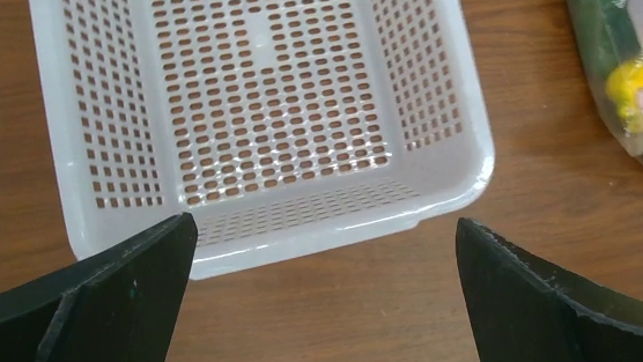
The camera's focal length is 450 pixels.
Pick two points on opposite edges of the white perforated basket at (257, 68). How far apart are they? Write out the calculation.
Physical span ≈ 26.8 cm
Opposite edges: (43, 83), (461, 19)
Apparent span = √((461 − 43)² + (83 − 19)²) = 423 px
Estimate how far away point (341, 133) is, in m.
0.390
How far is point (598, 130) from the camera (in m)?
0.425
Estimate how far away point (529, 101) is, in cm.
42.0
